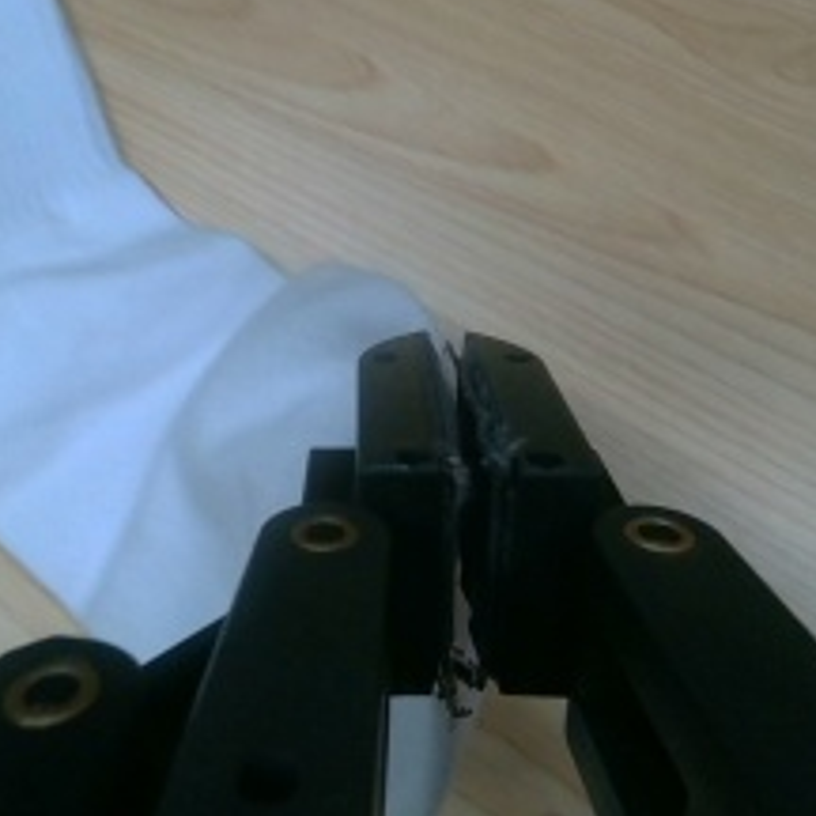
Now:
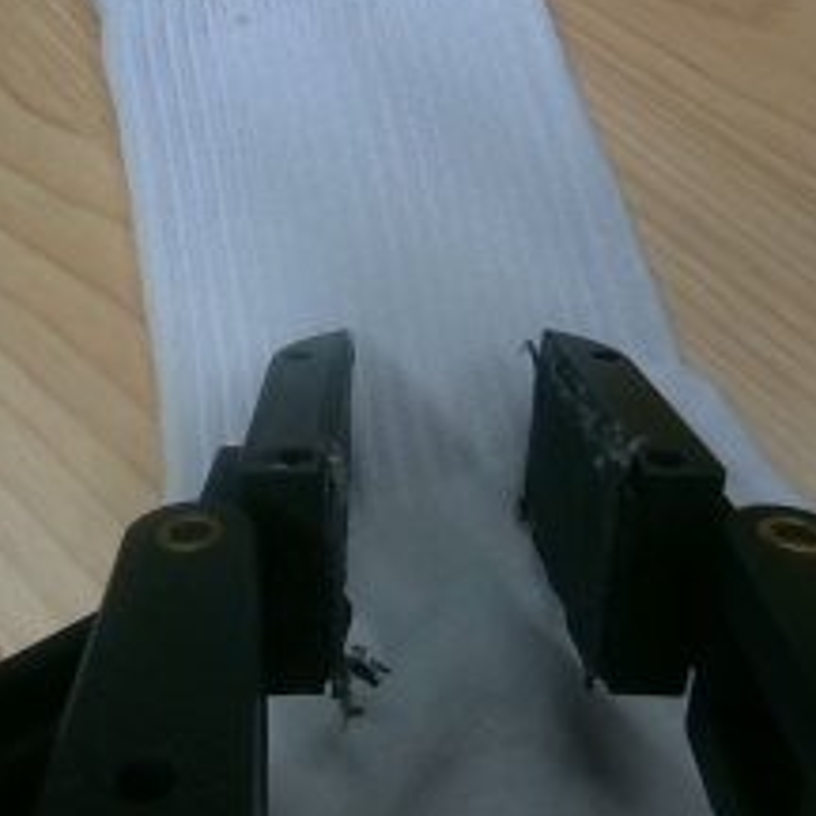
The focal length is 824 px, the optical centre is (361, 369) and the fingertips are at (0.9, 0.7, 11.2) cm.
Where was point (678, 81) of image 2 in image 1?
[187, 58]
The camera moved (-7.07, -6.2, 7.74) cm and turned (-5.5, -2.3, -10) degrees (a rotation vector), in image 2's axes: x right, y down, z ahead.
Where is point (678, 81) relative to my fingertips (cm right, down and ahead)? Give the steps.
Same point in image 1: (187, 58)
Lens distortion: small
Corrected for the turn = (187, 58) rotated by (5.5, 2.3, 10) degrees = (280, -57)
Parallax in x = 280 - 678 = -398 px
Pixels from centre = 280 - 361 = -81 px
Depth = (focal length * move right - pixels from centre * move ahead) / parallax = (824 * (-7.07) - (-81) * 7.74) / (-398) = (-5825.68 - (-626.94)) / (-398) = -5198.74 / (-398) = 13.1 cm
Right of the camera = (x - centre x) * depth / focal length = (678 - 361) * 13.1 / 824 = 5.0 cm
Down from the camera = (y - centre y) * depth / focal length = (81 - 369) * 13.1 / 824 = -4.6 cm
From the fingertips = (right, down, depth) - fingertips = (5.0, -4.6, 13.1) - (0.9, 0.7, 11.2) = (4.1, -5.3, 1.9) cm
If I closed now, would that point be between the fingertips? no
